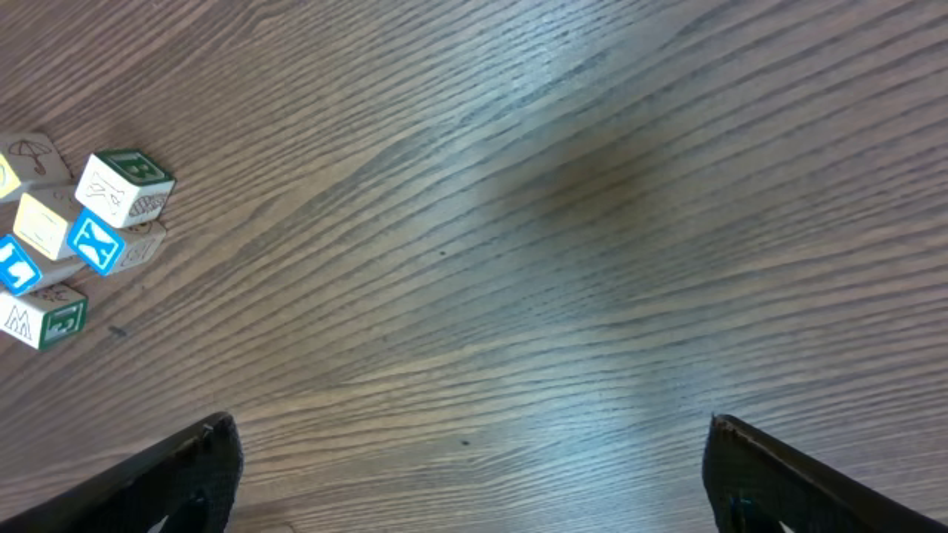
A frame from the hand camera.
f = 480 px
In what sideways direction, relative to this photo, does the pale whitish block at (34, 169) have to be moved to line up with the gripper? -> Right
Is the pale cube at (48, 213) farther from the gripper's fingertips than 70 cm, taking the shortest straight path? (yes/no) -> No
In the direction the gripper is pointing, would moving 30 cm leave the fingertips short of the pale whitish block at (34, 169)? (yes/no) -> No
